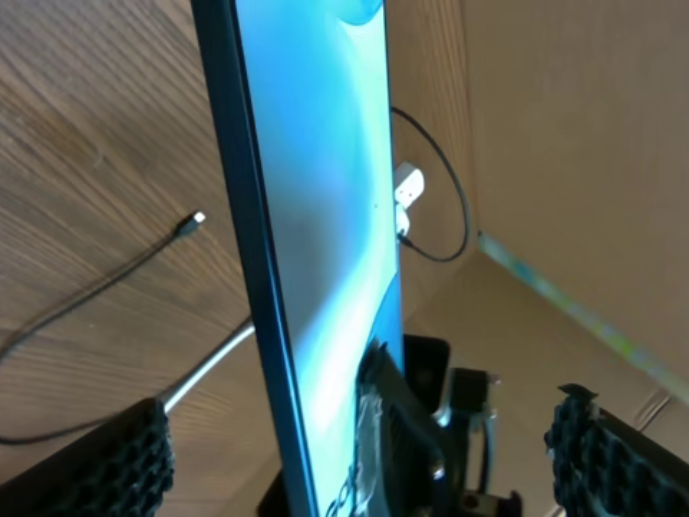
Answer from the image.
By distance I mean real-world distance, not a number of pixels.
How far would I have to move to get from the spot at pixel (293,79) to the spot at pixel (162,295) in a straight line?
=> 44 centimeters.
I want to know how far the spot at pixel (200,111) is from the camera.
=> 39 centimeters.
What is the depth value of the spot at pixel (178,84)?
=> 36 centimeters.
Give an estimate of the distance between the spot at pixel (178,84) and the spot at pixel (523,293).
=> 84 centimeters.
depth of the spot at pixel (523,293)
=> 99 centimeters.
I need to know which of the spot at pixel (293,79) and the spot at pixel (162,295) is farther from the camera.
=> The spot at pixel (162,295).
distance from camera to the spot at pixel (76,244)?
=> 38 centimeters.
